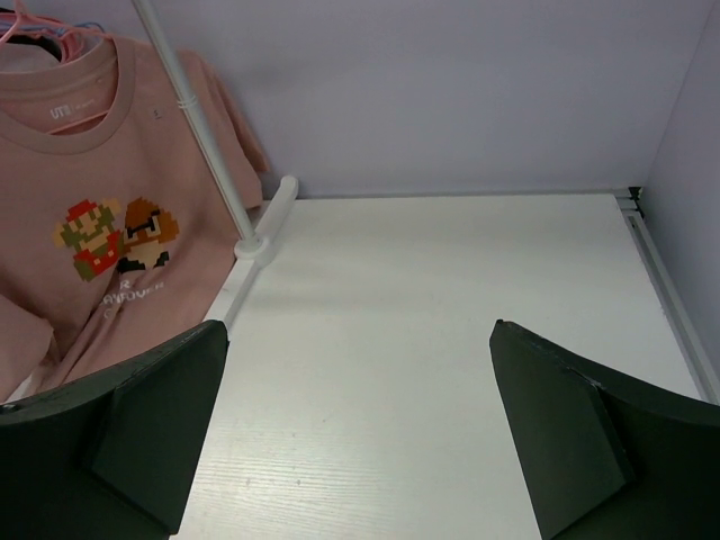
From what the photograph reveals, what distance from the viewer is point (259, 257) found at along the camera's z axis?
66.4 cm

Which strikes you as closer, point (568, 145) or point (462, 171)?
point (568, 145)

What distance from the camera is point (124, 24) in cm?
64.8

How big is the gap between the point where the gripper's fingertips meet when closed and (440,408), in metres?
0.362

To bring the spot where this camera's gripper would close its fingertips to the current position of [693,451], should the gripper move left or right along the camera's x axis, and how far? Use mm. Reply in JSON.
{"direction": "right", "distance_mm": 45}

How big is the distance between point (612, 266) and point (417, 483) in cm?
38.4

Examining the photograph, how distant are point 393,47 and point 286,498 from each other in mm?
576

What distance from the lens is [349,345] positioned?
550mm

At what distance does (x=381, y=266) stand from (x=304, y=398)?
22.6 centimetres

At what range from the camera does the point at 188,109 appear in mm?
520

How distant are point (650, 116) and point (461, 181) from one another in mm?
281

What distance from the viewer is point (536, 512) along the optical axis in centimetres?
11.3

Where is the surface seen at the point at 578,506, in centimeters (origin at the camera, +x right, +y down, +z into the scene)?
(4.5, 4.9, 8.9)

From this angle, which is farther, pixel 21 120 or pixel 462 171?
pixel 462 171

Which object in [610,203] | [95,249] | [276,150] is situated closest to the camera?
[95,249]

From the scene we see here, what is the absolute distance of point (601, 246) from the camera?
2.001 feet

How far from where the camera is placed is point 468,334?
537 millimetres

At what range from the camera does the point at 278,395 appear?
1.689ft

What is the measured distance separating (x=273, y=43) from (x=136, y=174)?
270 mm

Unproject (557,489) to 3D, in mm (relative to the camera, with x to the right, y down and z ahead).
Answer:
(46, 50, 99)

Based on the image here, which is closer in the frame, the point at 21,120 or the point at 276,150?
the point at 21,120

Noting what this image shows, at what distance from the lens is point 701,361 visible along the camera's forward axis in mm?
479

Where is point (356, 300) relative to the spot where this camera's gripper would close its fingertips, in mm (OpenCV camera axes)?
(0, 23, 453)

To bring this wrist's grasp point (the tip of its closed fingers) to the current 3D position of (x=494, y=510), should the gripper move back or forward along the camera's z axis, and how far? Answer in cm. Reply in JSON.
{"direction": "forward", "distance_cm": 25.0}

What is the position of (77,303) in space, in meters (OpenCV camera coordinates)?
(-0.355, 0.045, 0.559)

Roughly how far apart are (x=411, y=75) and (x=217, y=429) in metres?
0.535

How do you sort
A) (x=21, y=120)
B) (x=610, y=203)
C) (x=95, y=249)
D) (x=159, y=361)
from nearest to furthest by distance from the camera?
(x=159, y=361)
(x=21, y=120)
(x=95, y=249)
(x=610, y=203)
